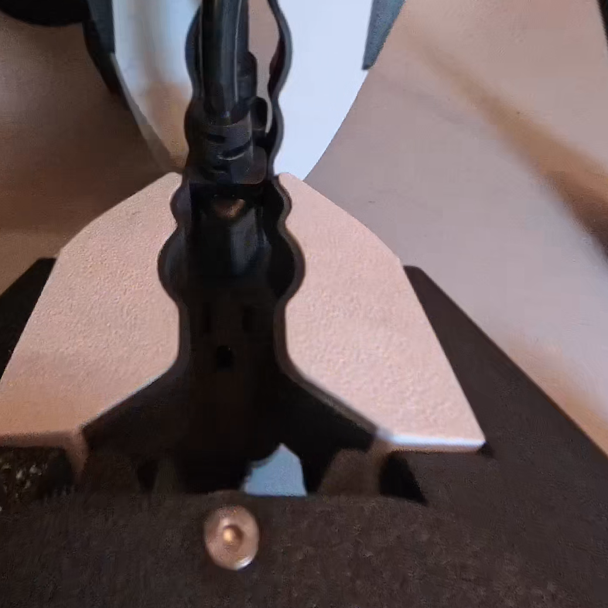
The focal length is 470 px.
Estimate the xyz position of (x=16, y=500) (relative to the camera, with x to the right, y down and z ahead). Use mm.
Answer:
(-35, 22, 58)

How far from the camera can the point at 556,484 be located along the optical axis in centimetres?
6.9

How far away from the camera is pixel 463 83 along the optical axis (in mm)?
229

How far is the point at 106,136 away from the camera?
0.659 feet

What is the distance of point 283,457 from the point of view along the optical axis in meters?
0.162

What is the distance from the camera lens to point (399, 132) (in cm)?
21.5

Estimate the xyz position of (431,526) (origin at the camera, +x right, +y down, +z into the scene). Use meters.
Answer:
(0.013, 0.022, 0.059)

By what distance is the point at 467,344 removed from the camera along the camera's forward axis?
84 mm

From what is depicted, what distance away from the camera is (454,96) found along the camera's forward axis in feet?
0.738

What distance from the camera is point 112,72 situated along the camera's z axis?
19.9 centimetres

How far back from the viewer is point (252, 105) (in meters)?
0.113
